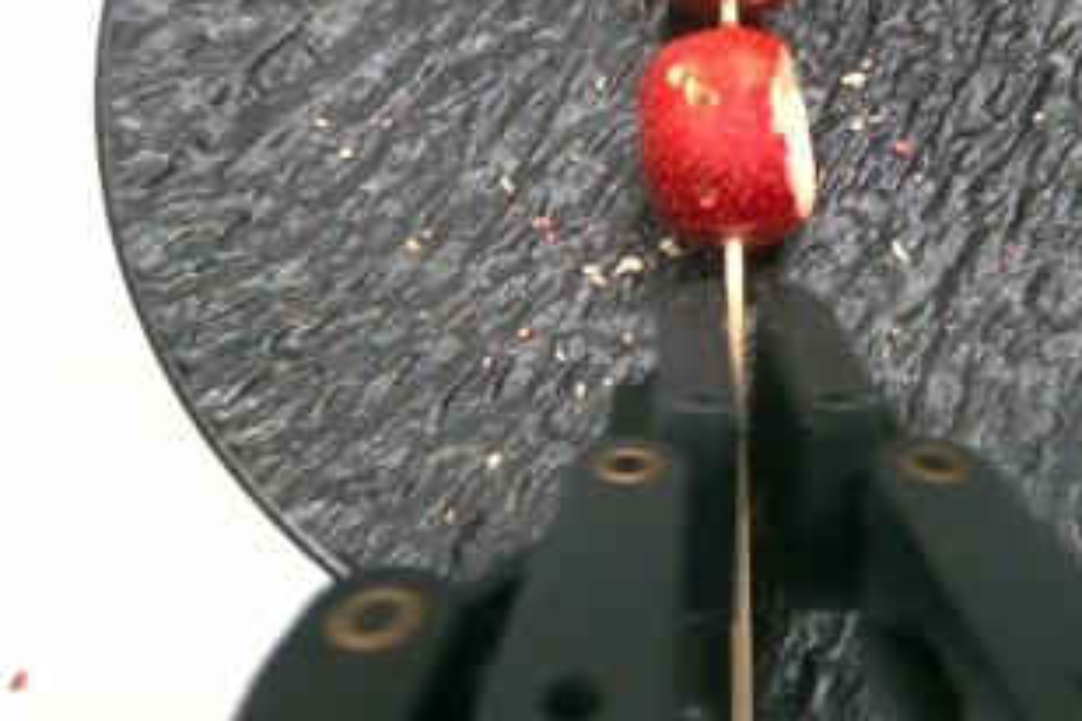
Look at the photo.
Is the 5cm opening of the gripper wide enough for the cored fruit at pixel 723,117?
yes
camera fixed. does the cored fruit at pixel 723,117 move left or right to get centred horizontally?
left
